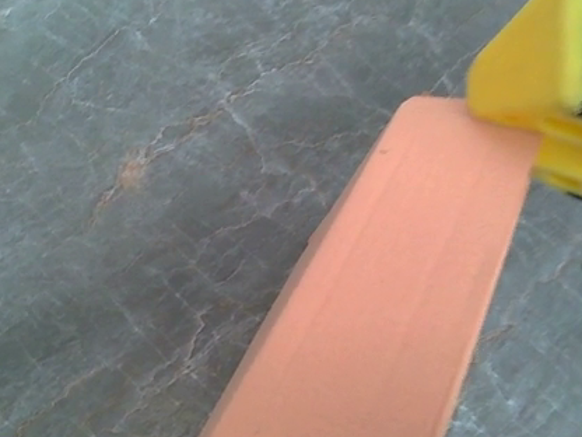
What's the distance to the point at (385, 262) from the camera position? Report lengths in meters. 0.122 meters
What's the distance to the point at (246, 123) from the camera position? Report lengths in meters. 0.278 meters
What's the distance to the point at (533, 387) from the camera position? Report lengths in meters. 0.253 meters
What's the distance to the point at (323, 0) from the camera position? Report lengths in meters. 0.341 meters
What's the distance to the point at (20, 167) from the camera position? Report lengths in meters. 0.232 meters
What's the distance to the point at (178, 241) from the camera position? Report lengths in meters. 0.237 meters
